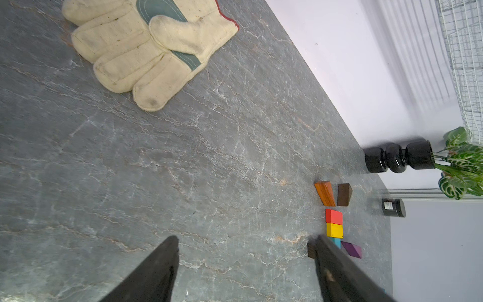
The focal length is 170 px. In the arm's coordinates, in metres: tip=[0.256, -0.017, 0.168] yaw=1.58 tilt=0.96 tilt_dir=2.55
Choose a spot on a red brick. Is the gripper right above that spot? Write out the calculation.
Red brick: pixel (334, 216)
Where the gripper would land: (165, 220)
Offset right in the image: about 0.396 m
Offset up in the image: about -0.017 m (measured parallel to the ground, though from here the point appears above the landing spot)
Image right, in the arm's axes = (cos(yaw), sin(yaw)) = (cos(1.58), sin(1.58)) = (-0.009, 1.000)
Image up, in the arm's axes = (-sin(yaw), cos(yaw)) = (-1.000, -0.009)
Move = offset right * image right + offset up * image up = 0.396 * (-0.009, 1.000) + (-0.017) * (-1.000, -0.009) = (0.013, 0.396) m
Target = tip + move = (0.256, -0.017) + (0.013, 0.396) = (0.269, 0.379) m
Distance to move = sqrt(0.013^2 + 0.396^2) = 0.396 m
Lined up (within 0.02 m)? 0.396 >= 0.02, so no
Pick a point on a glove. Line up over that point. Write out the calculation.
Glove: pixel (146, 52)
Where the gripper would land: (165, 220)
Offset right in the image: about -0.050 m
Offset up in the image: about 0.195 m
Image right, in the arm's axes = (cos(yaw), sin(yaw)) = (cos(1.58), sin(1.58)) = (-0.009, 1.000)
Image up, in the arm's axes = (-sin(yaw), cos(yaw)) = (-1.000, -0.009)
Move = offset right * image right + offset up * image up = -0.050 * (-0.009, 1.000) + 0.195 * (-1.000, -0.009) = (-0.195, -0.052) m
Target = tip + move = (0.256, -0.017) + (-0.195, -0.052) = (0.061, -0.069) m
Distance to move = sqrt((-0.195)^2 + (-0.052)^2) = 0.202 m
Lined up before the move (within 0.02 m)? 0.202 >= 0.02, so no
